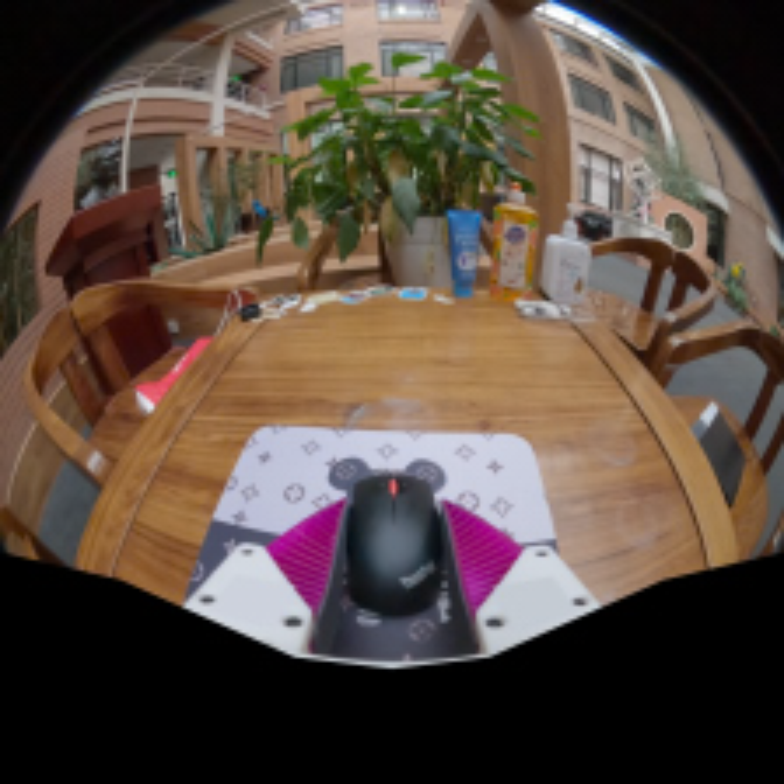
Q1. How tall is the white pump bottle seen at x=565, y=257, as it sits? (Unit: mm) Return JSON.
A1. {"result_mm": 134}

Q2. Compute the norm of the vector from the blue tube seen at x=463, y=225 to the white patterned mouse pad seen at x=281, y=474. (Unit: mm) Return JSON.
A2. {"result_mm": 464}

